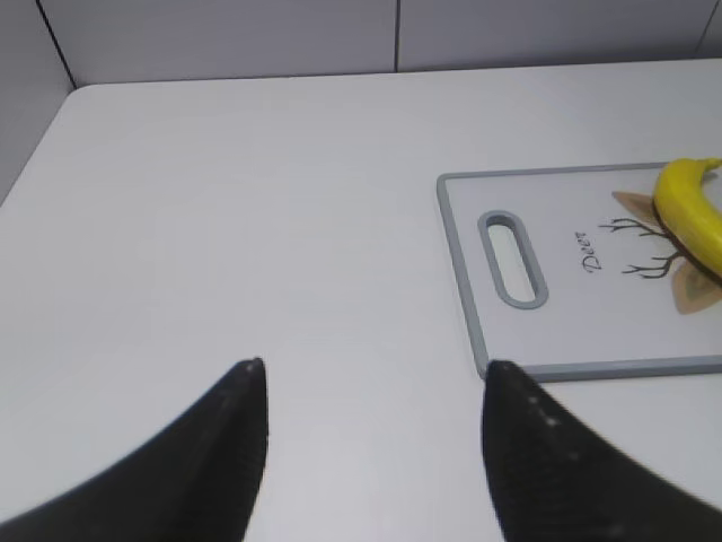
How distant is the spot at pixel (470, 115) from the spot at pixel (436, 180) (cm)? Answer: 12
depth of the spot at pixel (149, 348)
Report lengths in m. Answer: 0.42
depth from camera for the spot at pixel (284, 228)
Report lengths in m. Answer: 0.50
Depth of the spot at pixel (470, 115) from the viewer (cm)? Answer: 62
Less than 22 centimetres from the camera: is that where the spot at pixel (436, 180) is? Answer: No.
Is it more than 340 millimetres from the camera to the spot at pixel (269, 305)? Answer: Yes.
